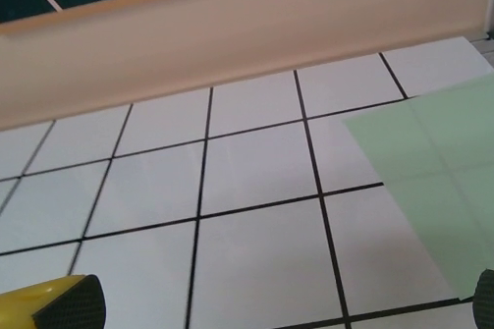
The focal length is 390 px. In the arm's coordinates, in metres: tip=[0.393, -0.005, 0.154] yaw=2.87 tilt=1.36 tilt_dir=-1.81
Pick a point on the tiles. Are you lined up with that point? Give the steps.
Tiles: at (250, 246)
Spot straight below the gripper: below the image
Gap right in the image ≈ -0.052 m
Gap up in the image ≈ 0.127 m
Image right, in the arm's axes = (cos(yaw), sin(yaw)) = (cos(2.87), sin(2.87)) = (-0.963, 0.268)
Image up, in the arm's axes = (-sin(yaw), cos(yaw)) = (-0.268, -0.963)
Move = gap right · image right + gap up · image up = -0.052 · (-0.963, 0.268) + 0.127 · (-0.268, -0.963) = (0.016, -0.136) m
New position = tip + move = (0.393, -0.005) + (0.016, -0.136) = (0.409, -0.141) m
Distance to move = √(0.016² + (-0.136)²) = 0.137 m
Lined up (within 0.02 m)? 0.137 ≥ 0.02, so no
